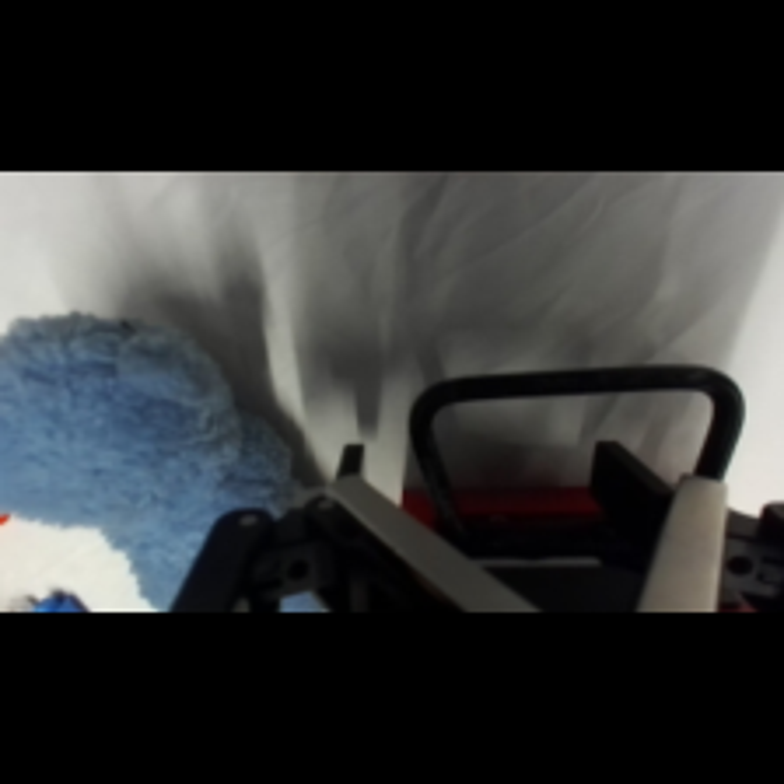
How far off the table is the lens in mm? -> 150 mm.
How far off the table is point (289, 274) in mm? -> 0 mm.
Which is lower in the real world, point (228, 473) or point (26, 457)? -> Point (228, 473).
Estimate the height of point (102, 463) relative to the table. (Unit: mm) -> 64 mm.
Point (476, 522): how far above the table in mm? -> 30 mm.
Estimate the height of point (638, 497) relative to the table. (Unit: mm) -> 53 mm.
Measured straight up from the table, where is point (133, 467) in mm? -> 61 mm.
